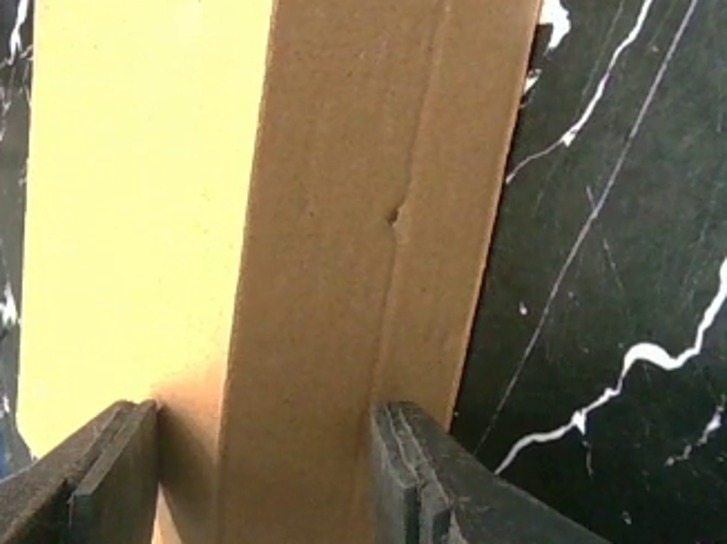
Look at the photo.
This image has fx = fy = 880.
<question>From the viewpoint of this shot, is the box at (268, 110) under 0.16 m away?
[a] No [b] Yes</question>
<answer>[b] Yes</answer>
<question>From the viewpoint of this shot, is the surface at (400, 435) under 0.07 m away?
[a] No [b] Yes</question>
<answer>[a] No</answer>
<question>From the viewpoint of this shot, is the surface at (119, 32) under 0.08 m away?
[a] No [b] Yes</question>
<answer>[a] No</answer>
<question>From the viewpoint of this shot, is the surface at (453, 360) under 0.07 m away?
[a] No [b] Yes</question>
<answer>[a] No</answer>
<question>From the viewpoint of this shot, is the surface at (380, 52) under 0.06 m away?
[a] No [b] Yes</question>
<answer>[a] No</answer>
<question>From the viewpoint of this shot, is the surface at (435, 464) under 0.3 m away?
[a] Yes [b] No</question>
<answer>[a] Yes</answer>
